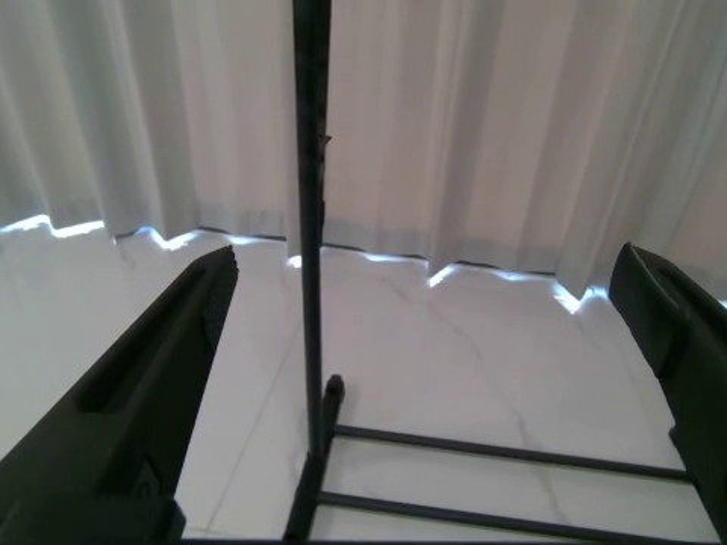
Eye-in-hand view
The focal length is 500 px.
Camera-to-pixel (447, 441) range?
36.3 in

Camera-to-pixel (615, 182) range?
46.8 in

Camera-to-pixel (561, 521) range?
31.7 in

Camera-to-pixel (711, 401) range?
5.8 in

Camera-to-pixel (283, 377) range?
41.9 in

